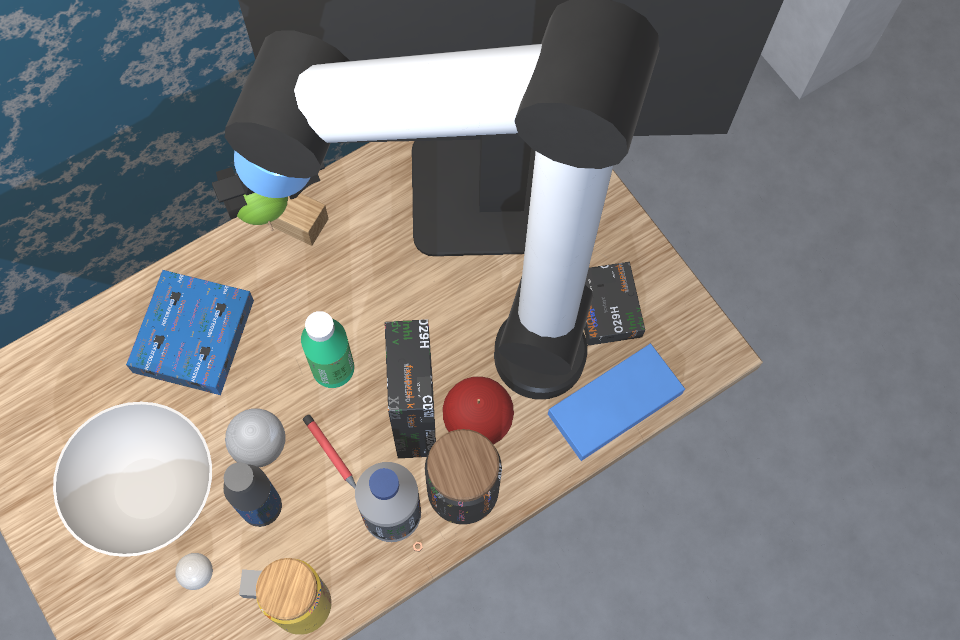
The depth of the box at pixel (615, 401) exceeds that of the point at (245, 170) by 0.30 m.
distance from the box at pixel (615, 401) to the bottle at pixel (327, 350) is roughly 0.34 m
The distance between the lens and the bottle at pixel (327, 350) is 1.27 m.
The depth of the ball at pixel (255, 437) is 1.29 m.
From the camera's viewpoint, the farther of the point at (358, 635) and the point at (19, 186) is the point at (358, 635).
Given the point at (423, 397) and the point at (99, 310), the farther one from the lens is the point at (99, 310).
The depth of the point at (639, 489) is 2.25 m.
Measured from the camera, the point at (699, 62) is 1.20 m away.
